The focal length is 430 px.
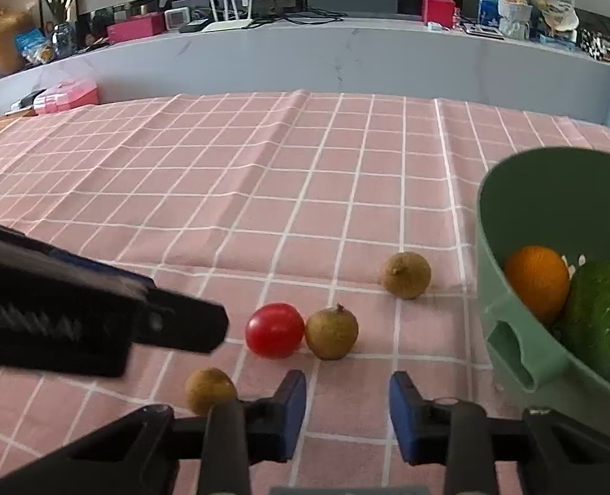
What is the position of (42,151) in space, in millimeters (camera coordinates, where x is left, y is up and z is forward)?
(344, 130, 474)

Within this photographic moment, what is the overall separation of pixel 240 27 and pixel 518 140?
58.01 inches

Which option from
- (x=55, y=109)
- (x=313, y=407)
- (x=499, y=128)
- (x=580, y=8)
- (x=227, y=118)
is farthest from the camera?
(x=55, y=109)

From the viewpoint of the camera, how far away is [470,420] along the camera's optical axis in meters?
0.087

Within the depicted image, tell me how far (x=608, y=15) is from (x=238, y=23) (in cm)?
160.5

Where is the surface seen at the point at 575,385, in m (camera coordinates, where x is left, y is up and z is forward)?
(-0.081, -0.041, 0.105)

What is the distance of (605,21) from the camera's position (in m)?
1.342

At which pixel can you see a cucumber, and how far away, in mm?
(599, 326), 134 mm

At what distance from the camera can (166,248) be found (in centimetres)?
28.9

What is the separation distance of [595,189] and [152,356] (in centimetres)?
27.6

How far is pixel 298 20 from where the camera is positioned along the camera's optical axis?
62.29 inches

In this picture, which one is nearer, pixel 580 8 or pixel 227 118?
pixel 227 118

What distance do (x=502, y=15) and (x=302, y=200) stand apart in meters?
1.607

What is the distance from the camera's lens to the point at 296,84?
5.378 ft

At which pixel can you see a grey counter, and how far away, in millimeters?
[299, 55], 1559 millimeters

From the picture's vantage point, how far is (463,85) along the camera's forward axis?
1498mm

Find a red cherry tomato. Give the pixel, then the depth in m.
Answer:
[274,329], 0.203 m

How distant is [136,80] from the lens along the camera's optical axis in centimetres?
173.1

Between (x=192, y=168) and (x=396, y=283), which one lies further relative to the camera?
(x=192, y=168)

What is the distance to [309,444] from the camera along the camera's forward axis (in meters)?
0.174
